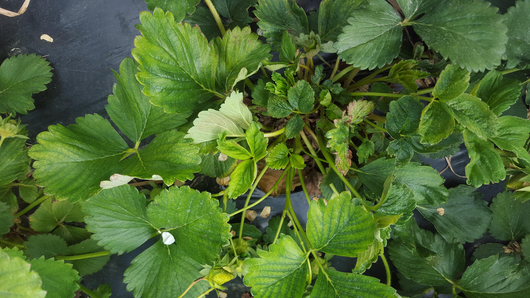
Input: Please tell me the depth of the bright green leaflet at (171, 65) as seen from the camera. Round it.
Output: 10 inches
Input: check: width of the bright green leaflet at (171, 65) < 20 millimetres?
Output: no
